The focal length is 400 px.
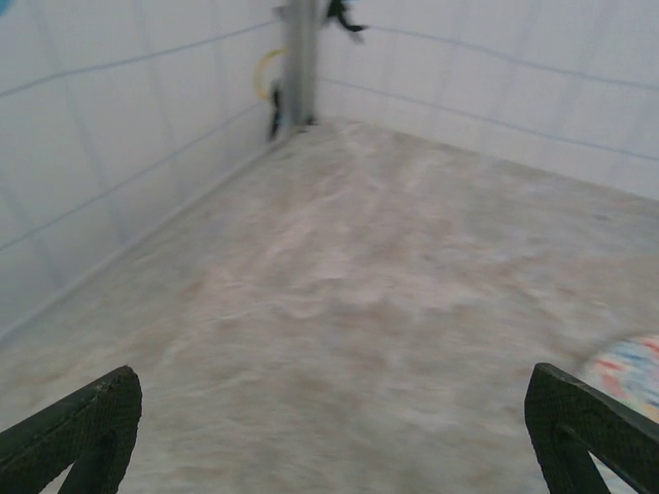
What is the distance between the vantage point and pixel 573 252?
36.7 cm

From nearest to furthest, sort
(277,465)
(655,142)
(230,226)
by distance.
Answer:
(277,465)
(230,226)
(655,142)

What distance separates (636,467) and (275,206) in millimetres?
360

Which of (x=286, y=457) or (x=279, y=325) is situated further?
(x=279, y=325)

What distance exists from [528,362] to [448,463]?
9.7 centimetres

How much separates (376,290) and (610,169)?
0.352m

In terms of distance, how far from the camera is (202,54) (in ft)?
1.323

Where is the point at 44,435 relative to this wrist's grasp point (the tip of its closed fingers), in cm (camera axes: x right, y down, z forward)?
(-4.8, -0.2, -3.0)

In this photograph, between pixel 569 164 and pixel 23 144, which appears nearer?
pixel 23 144

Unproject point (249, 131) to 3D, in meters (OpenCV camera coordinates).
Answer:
(-0.103, -0.154, 0.528)

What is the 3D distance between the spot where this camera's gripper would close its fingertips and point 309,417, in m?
0.159

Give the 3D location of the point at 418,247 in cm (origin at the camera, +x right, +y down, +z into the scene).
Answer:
(8.1, -0.1, 36.3)

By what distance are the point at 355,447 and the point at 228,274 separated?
165mm

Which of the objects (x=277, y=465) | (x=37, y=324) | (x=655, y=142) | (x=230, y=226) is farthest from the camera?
(x=655, y=142)

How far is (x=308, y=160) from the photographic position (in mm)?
473

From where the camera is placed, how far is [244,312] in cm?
29.6

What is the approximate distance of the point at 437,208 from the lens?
0.410 metres

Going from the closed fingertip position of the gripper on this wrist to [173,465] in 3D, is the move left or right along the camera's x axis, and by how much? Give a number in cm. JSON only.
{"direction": "left", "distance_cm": 8.4}

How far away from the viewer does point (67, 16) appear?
280mm

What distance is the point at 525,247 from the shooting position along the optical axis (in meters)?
0.370

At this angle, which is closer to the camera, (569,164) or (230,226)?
(230,226)

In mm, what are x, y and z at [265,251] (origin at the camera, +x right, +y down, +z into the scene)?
(-54, 2, 348)

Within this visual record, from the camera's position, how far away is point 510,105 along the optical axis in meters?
0.479

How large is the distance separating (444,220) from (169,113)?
0.947 ft

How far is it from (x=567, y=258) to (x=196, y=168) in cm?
39.2

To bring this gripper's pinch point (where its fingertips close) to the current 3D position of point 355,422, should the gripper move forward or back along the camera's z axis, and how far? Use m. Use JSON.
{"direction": "forward", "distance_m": 0.143}

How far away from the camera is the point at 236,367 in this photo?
0.859ft
